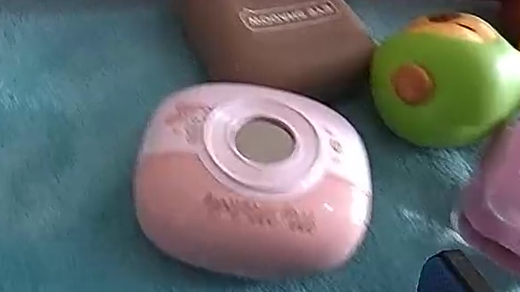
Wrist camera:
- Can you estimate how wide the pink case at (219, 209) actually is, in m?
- Approximately 0.050 m.
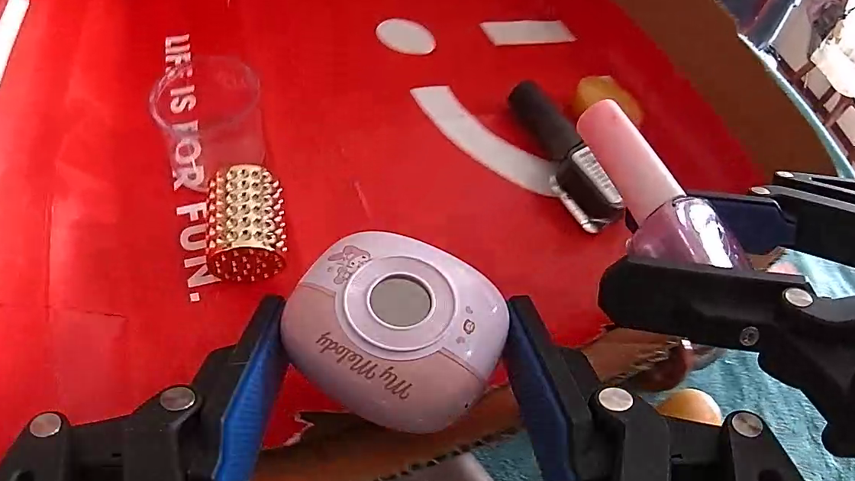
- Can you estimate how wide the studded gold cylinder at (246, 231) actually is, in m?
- Approximately 0.024 m.
